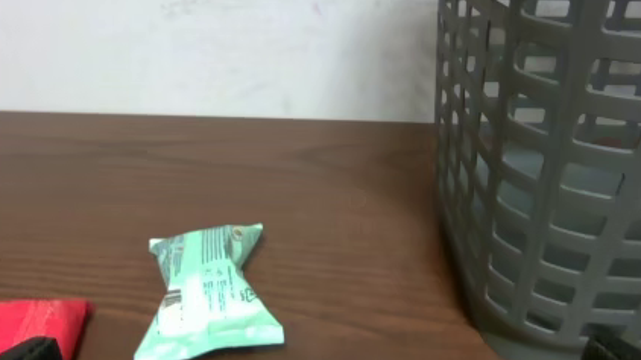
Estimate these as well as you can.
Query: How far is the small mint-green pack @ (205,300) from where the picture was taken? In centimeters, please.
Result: 29.5 cm
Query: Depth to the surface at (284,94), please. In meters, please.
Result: 0.628 m
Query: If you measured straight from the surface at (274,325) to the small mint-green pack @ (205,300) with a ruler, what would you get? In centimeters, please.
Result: 4.4 cm
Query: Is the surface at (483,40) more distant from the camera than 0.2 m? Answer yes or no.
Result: yes
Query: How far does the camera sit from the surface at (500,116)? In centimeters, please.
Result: 23.8 cm
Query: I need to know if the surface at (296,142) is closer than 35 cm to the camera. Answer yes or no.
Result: no
